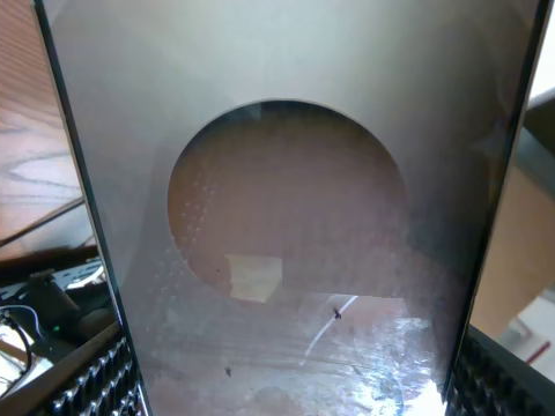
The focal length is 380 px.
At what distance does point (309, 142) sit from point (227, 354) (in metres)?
0.05

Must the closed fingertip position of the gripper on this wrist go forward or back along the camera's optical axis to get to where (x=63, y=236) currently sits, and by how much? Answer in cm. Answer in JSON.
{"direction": "forward", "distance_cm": 45.9}

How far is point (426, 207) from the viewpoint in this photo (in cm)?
6.7

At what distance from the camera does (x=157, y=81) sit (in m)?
0.06

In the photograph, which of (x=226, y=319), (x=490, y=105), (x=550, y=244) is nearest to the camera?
(x=490, y=105)

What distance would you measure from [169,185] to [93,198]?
15mm

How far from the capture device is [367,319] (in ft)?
0.25

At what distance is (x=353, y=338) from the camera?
80mm

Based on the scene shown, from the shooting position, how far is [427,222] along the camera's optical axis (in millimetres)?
68

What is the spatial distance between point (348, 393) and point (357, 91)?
0.220 feet

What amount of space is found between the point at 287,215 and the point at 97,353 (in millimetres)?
46

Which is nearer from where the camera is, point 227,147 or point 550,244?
point 227,147

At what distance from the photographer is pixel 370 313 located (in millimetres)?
77

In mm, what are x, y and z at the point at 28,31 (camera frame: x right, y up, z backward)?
(-170, 120, -265)

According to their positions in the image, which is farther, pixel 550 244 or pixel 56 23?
pixel 550 244

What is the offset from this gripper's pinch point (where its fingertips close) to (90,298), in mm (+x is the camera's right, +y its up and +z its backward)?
(-268, -94, -449)

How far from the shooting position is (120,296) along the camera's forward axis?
83 mm

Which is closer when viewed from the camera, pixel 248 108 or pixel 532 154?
pixel 248 108

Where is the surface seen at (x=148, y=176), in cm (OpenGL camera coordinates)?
(-2.4, 0.6, -7.1)

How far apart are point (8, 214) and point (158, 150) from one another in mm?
436

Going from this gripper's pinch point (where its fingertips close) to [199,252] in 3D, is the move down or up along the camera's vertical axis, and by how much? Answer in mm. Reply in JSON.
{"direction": "up", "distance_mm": 25}

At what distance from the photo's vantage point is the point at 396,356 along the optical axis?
0.08 meters

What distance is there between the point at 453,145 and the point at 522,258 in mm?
1030

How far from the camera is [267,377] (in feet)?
0.28

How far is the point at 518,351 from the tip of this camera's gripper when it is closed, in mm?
3369

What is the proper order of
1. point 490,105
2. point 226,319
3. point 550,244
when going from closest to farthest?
point 490,105, point 226,319, point 550,244

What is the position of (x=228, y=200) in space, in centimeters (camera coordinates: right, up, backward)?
(-0.9, 0.1, -7.2)
